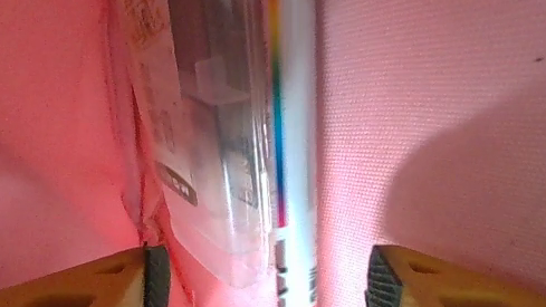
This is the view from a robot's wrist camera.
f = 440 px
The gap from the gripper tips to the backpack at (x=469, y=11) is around 65 millimeters.
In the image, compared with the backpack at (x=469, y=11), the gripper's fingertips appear lower.
